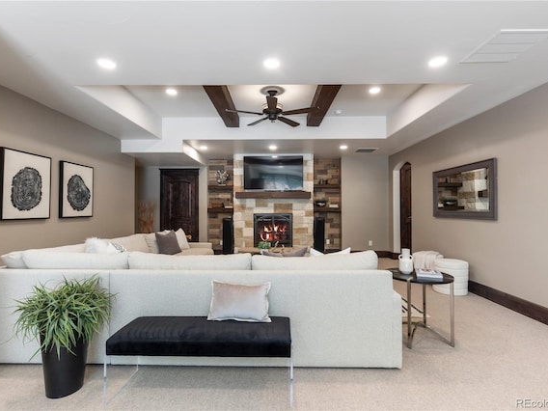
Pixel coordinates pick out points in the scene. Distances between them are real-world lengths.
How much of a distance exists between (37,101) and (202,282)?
126 inches

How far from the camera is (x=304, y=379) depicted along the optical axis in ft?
7.01

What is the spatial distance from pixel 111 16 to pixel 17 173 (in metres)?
2.32

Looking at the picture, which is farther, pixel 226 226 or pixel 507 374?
pixel 226 226

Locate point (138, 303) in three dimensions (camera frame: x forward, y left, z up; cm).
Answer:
(227, 103, -74)

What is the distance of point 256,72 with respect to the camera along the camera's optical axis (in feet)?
9.48

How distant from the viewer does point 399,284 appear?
4.80 m

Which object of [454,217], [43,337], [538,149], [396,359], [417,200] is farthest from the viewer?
[417,200]

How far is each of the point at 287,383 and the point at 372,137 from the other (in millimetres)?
4451

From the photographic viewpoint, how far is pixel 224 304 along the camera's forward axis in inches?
83.1

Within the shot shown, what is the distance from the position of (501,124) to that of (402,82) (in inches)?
65.1

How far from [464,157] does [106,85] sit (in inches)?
192

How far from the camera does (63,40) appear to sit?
2276mm

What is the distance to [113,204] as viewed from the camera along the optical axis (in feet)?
17.4

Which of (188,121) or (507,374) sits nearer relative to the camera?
(507,374)

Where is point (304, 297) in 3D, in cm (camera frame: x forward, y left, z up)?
(226, -22, -69)

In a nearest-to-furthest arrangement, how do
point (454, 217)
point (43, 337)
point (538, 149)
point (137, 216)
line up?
point (43, 337) < point (538, 149) < point (454, 217) < point (137, 216)

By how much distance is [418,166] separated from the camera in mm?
5860

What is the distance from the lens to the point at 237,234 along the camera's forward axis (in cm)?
702

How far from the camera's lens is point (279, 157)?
271 inches

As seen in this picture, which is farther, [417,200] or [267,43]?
[417,200]

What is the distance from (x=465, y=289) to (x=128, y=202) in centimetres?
584

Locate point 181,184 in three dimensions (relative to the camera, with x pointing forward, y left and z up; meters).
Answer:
(8.04, 2.46, 0.55)
